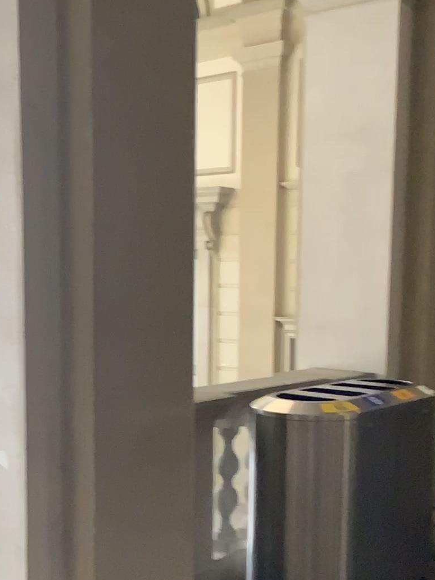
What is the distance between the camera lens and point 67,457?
3.06 m

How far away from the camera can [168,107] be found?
3.26 meters

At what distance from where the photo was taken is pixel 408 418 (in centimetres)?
409

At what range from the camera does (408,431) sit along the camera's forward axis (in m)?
4.12

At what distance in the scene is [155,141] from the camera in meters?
3.22

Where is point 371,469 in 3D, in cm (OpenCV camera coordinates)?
(66, 78, 388)

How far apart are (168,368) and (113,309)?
303 millimetres

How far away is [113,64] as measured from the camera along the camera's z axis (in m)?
3.11

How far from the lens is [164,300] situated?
3.22 m

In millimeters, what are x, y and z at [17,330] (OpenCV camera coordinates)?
(-670, 136, 2957)

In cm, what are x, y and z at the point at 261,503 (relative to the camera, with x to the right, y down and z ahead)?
(20, 98, 406)

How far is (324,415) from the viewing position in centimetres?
369

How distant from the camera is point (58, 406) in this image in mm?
3061
